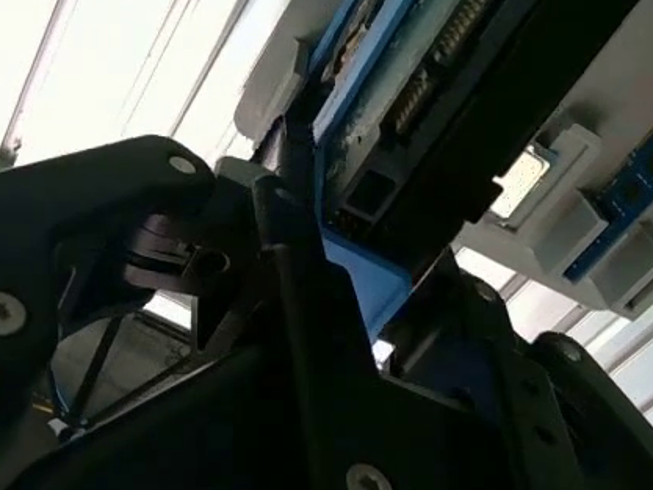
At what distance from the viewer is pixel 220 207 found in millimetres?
111

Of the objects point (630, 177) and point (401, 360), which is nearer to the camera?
point (401, 360)

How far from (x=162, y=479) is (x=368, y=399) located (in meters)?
0.026

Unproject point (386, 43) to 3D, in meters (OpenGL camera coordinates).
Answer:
(0.013, 0.046, -0.140)

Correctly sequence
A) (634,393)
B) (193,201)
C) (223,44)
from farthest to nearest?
(634,393)
(223,44)
(193,201)

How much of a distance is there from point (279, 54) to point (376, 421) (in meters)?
0.192

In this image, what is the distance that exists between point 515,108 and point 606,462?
0.060 meters

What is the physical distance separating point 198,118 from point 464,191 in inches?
6.97

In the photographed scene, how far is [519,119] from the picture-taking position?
0.108m

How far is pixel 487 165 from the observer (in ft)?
0.368

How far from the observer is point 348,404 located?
75 millimetres

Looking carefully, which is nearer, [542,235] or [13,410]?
[13,410]

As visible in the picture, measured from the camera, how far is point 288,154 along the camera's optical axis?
0.140 meters

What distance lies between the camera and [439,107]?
11.1 cm

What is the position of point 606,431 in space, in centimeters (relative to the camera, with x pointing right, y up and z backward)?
(4.7, -3.1, -10.6)

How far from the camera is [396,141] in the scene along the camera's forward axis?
116 mm

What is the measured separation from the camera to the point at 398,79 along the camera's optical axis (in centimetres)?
12.2

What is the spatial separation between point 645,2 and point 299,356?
0.723 feet

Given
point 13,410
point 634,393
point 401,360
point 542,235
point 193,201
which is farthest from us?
point 634,393

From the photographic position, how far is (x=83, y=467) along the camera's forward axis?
0.198 feet

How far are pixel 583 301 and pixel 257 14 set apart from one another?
20.6cm

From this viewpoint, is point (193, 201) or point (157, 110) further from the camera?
point (157, 110)

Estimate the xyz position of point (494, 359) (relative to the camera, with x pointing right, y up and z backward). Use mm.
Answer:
(26, -18, -99)
